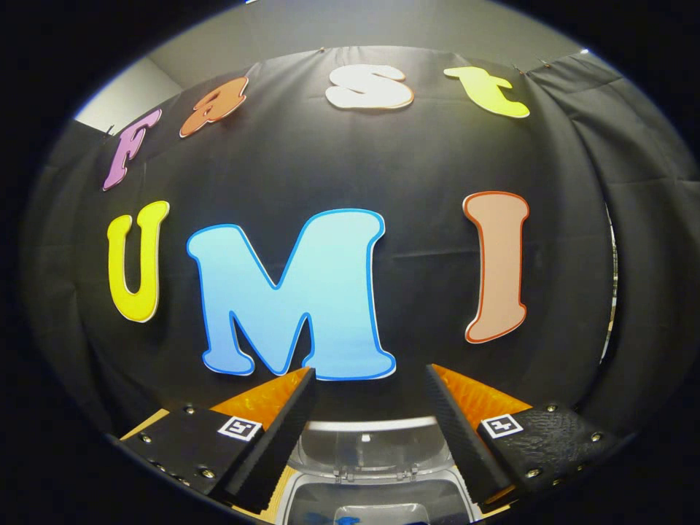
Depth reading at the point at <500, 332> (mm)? The depth is 356mm.
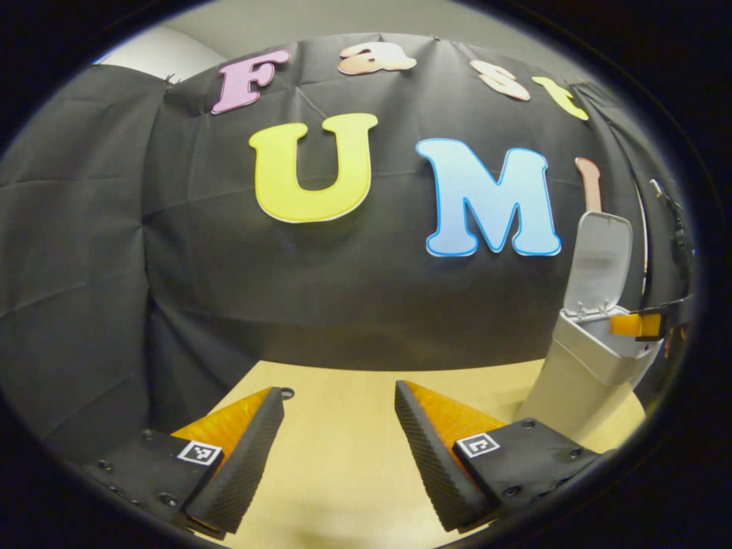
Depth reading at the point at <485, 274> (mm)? The depth is 551mm.
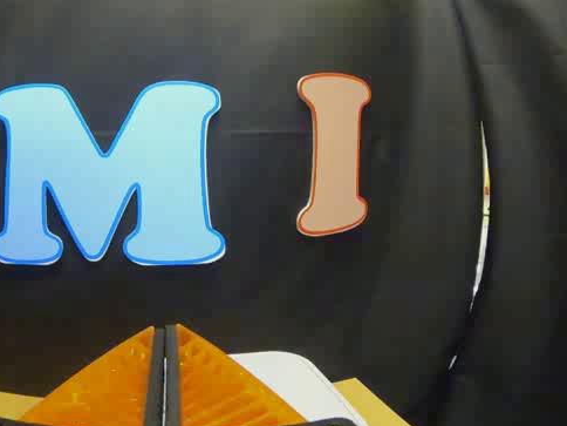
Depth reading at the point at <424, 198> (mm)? The depth is 729mm.
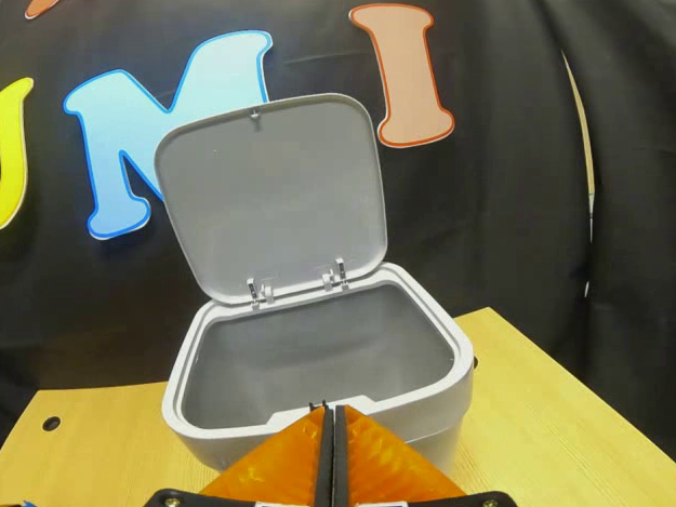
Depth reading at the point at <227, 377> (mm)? The depth is 317mm.
